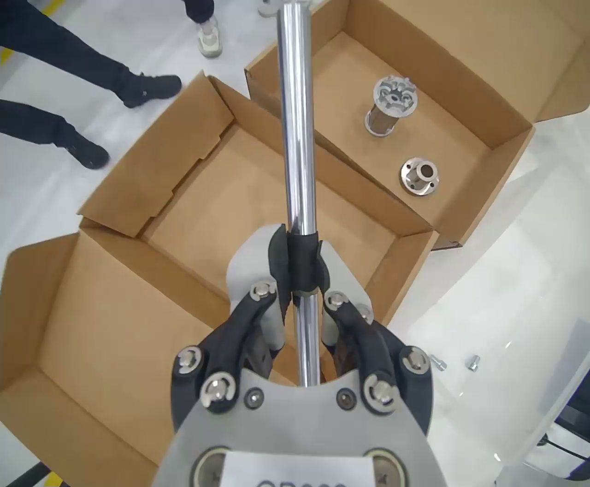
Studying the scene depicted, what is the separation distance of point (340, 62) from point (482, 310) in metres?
0.427

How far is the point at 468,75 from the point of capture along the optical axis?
10.67 inches

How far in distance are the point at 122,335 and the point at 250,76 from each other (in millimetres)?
328

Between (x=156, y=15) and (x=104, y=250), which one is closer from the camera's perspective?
(x=104, y=250)

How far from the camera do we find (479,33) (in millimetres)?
271

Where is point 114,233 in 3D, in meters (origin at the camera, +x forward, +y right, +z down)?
(0.263, -0.217, -0.016)

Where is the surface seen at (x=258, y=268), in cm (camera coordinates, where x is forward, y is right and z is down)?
(10.4, -1.5, 1.1)

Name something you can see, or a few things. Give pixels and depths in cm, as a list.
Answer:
- long shiny metal rod (299, 121): 10.8 cm
- cylinder (390, 104): 27.6 cm

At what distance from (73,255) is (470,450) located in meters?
0.561

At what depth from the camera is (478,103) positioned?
0.291 m

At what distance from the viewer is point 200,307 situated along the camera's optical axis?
0.236 metres

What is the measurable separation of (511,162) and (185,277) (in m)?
0.429

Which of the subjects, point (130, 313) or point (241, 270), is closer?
point (241, 270)

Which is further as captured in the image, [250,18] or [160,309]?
[250,18]

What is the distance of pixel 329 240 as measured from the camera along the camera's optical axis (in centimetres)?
30.3

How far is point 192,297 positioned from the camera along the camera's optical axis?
9.59 inches

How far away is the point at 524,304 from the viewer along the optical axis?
0.998 feet

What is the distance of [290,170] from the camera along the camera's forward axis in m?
0.117
